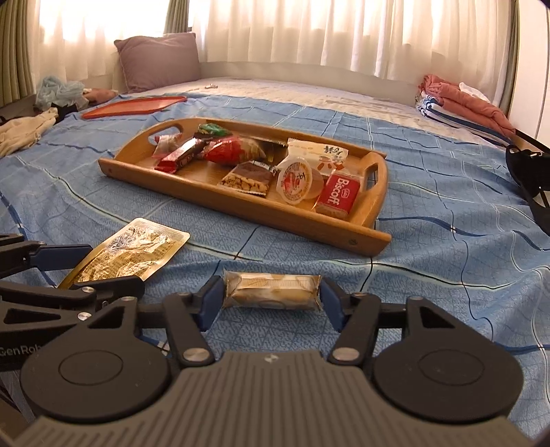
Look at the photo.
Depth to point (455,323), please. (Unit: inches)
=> Around 2.5 in
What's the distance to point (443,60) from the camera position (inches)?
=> Around 44.2 in
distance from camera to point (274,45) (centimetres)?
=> Around 141.9 cm
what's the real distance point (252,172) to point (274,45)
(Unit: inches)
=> Around 62.1 in
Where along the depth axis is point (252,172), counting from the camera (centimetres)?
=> Around 29.3 cm
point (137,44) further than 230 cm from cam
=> No
